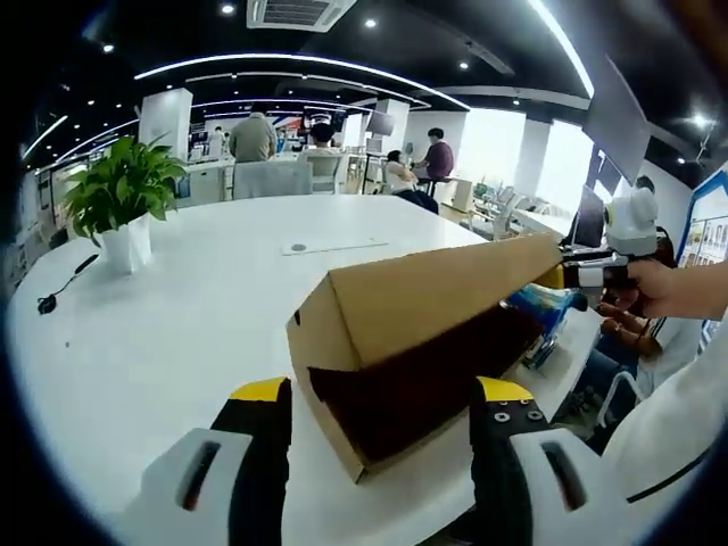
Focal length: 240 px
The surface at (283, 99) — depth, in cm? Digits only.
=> 468
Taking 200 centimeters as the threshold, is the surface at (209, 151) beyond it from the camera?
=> Yes.
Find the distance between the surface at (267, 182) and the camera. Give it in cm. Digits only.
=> 115
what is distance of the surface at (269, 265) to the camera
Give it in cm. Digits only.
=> 49
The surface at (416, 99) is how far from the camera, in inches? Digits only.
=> 192
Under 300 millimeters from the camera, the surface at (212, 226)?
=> No.
